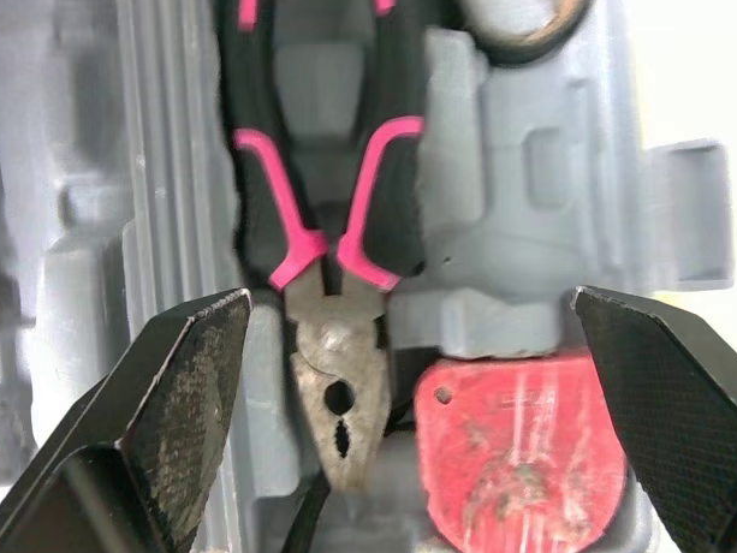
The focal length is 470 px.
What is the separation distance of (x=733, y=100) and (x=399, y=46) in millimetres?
102

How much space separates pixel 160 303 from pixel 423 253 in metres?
0.073

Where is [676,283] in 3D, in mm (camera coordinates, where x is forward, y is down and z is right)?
(122, 2, 81)

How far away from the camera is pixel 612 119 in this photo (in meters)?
0.127

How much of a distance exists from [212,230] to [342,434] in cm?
6.8

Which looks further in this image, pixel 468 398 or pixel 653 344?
pixel 468 398

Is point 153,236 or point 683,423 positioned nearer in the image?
point 683,423

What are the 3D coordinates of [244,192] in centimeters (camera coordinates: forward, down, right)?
(12.3, -2.2, -3.3)

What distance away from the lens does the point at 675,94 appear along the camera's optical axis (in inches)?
5.35

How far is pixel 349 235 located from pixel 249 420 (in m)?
0.058

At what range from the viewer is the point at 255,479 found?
0.423 ft

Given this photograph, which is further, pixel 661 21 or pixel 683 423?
pixel 661 21

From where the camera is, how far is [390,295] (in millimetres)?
132

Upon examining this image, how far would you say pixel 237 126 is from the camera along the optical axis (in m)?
0.122

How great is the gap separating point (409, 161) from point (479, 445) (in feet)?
0.255

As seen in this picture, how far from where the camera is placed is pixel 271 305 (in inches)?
5.05

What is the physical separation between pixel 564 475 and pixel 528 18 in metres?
0.124

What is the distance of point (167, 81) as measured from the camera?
0.121 metres

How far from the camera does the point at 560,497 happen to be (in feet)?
0.409

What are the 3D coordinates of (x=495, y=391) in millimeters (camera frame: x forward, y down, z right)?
(126, 31, 34)

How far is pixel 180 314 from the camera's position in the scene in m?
0.073
